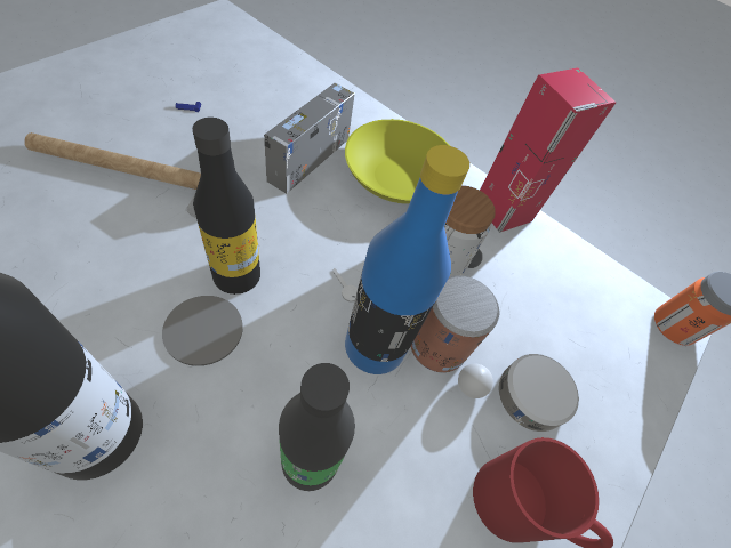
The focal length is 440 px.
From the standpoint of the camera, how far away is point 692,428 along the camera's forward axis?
1499 mm

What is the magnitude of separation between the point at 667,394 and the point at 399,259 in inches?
17.64

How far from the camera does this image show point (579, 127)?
20.73 inches

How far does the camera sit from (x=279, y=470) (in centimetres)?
45.3

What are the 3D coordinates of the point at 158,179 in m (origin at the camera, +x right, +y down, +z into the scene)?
(-0.293, -0.133, 0.625)

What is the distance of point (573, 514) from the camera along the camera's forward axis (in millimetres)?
411

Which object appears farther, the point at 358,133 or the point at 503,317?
the point at 358,133

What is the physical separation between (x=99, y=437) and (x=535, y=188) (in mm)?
574

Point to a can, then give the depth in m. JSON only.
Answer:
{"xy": [538, 393], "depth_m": 0.503}

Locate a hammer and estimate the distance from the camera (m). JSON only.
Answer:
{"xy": [114, 162], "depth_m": 0.616}

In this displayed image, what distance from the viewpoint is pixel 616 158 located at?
7.424ft

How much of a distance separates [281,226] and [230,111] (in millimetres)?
259

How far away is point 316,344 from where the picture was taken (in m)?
0.54

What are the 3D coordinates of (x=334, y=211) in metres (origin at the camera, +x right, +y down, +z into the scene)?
(-0.046, -0.092, 0.653)

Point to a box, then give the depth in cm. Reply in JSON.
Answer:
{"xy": [307, 137], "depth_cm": 61.9}

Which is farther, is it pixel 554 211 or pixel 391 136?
pixel 554 211

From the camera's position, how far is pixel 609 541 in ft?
1.27

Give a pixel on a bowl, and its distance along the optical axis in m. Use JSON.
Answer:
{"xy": [390, 156], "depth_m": 0.728}

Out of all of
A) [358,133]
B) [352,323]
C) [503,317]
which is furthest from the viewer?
[358,133]

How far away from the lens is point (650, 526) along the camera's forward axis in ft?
4.29

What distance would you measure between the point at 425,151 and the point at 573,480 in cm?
51.2
